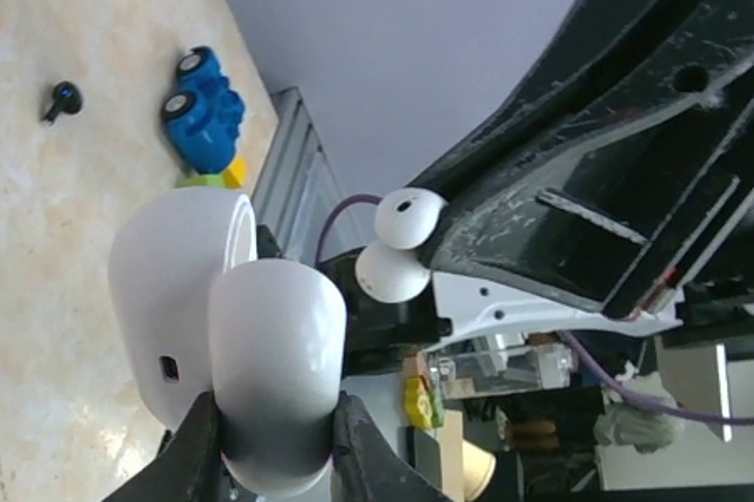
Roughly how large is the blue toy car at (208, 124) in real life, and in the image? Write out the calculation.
True size ≈ 7.9 cm
Endpoints: (176, 70), (230, 161)
Apparent size = √((230 − 176)² + (161 − 70)²) = 106 px
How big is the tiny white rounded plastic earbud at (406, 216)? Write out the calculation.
True size ≈ 1.4 cm
Endpoints: (393, 246), (419, 190)
Apparent size = √((419 − 393)² + (246 − 190)²) = 62 px
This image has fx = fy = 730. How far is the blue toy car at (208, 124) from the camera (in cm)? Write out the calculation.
Distance = focal length × true size ÷ apparent size = 730 × 7.9 ÷ 106 = 54.4 cm
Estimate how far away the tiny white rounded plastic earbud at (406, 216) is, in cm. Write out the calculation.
Distance = focal length × true size ÷ apparent size = 730 × 1.4 ÷ 62 = 16.5 cm
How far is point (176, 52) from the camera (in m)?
0.55
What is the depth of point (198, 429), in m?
0.12
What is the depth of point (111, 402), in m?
0.42
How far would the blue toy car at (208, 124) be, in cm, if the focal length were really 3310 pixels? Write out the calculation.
Distance = focal length × true size ÷ apparent size = 3310 × 7.9 ÷ 106 = 246.7 cm
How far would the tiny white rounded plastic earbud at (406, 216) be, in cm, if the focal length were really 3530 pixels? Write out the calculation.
Distance = focal length × true size ÷ apparent size = 3530 × 1.4 ÷ 62 = 79.7 cm
